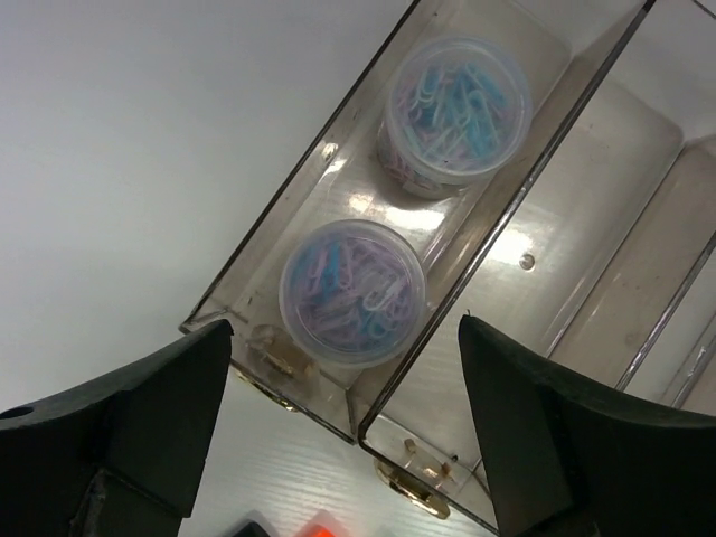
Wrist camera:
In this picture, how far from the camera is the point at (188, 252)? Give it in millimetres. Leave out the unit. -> 221
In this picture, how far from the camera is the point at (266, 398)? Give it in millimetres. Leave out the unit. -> 225
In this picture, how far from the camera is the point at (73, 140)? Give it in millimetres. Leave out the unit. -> 216
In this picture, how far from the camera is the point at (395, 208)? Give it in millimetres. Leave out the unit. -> 230
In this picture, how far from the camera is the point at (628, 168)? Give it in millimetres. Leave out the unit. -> 241
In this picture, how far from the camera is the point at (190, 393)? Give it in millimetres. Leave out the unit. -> 113
